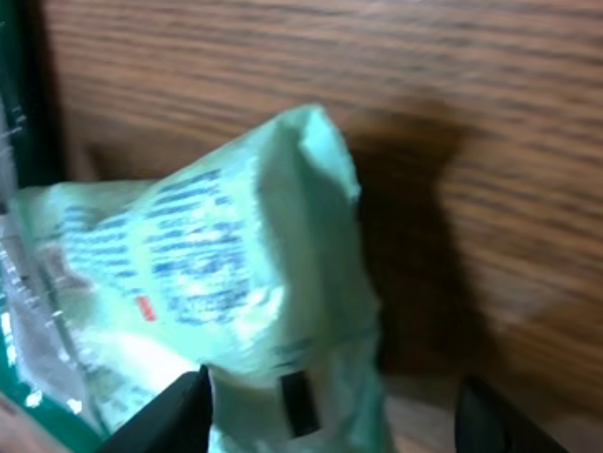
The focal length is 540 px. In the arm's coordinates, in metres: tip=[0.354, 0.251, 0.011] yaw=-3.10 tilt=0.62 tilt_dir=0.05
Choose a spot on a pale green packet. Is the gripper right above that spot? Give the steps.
Pale green packet: pixel (202, 262)
Where the gripper would land: (331, 398)
Gap right in the picture ≈ -0.021 m
Gap up in the picture ≈ 0.024 m
Picture right, in the arm's axes = (cos(yaw), sin(yaw)) = (cos(-3.10), sin(-3.10)) = (-0.999, -0.042)
Picture up, in the arm's axes = (-sin(yaw), cos(yaw)) = (0.042, -0.999)
Move = gap right × picture right + gap up × picture up = -0.021 × (-0.999, -0.042) + 0.024 × (0.042, -0.999) = (0.022, -0.023) m
Goal = tip + move = (0.354, 0.251) + (0.022, -0.023) = (0.376, 0.228) m
Length of the move = √(0.022² + (-0.023)²) = 0.032 m
Lined up (within 0.02 m)? 0.032 ≥ 0.02, so no
